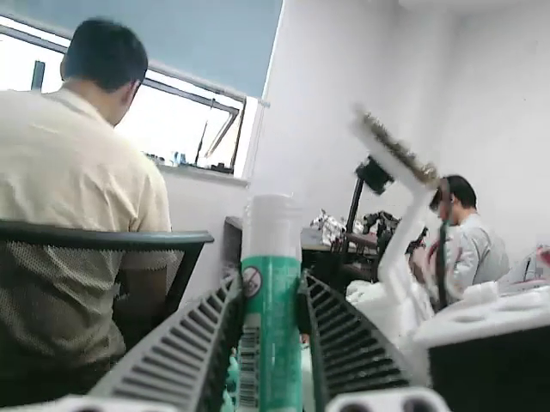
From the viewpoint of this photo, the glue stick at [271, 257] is 0.12 m away.
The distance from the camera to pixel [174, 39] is 2.62 m.
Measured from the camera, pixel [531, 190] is 2.62 m away.
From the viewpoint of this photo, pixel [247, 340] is 0.12 m away.
